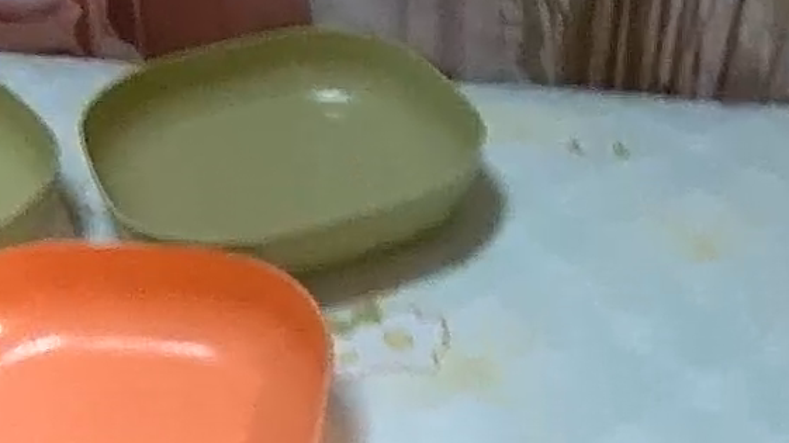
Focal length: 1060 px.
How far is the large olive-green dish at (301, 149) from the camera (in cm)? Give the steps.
Actual span ~ 14.6 cm
Edges: (103, 195), (473, 108)
Span in the image = sqrt((473 - 103)**2 + (195 - 108)**2) = 380 px
Distance = focal length * actual span / span in the image = 1060 * 14.6 / 380 = 40.7 cm
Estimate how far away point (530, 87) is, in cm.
50.4
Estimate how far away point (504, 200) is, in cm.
40.6
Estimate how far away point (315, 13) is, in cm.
57.0
